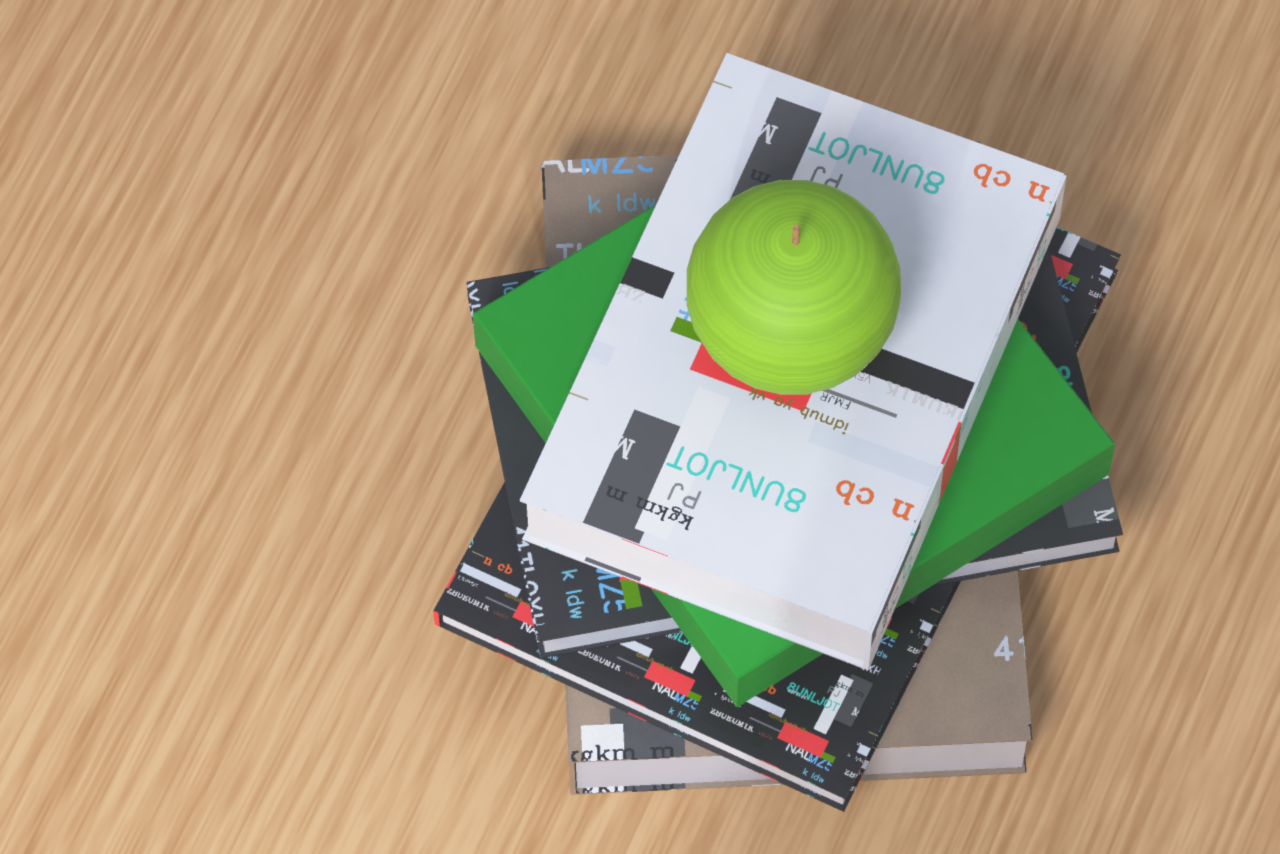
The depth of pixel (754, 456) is 167cm.
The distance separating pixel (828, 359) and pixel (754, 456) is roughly 5cm.
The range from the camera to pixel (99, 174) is 185cm.
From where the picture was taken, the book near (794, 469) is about 167cm away.
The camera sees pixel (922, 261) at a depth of 170cm.
